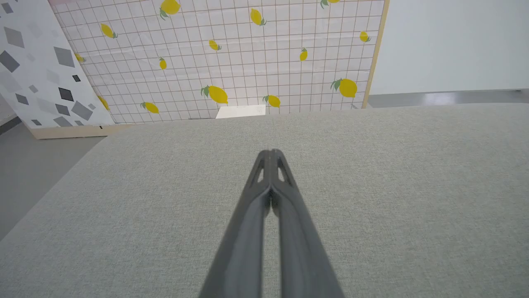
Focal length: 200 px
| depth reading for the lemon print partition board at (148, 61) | 862 mm |
